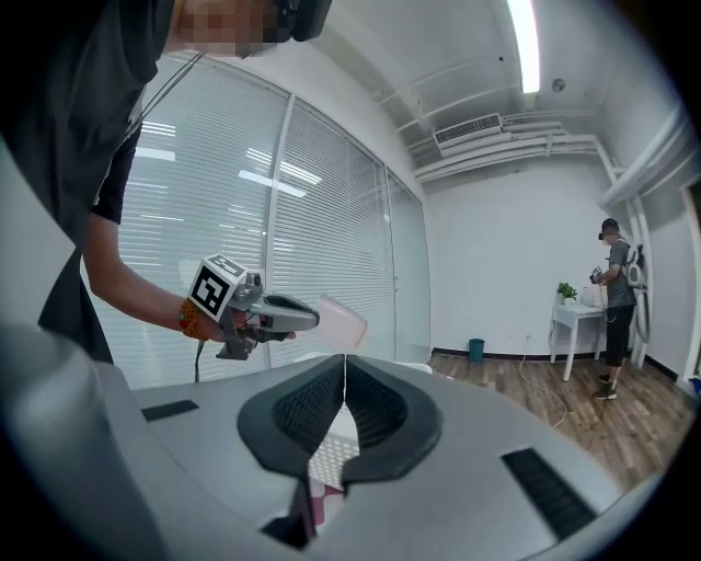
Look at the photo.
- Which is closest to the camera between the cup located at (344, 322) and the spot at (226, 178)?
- Should be the cup located at (344, 322).
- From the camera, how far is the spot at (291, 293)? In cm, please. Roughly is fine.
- Approximately 74 cm.
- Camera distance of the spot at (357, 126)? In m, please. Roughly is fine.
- 1.19 m, roughly.
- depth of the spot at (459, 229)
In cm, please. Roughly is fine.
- It's roughly 208 cm from the lens.
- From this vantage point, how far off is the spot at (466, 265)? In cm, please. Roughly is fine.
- That's 203 cm.
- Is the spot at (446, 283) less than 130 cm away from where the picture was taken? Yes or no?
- no
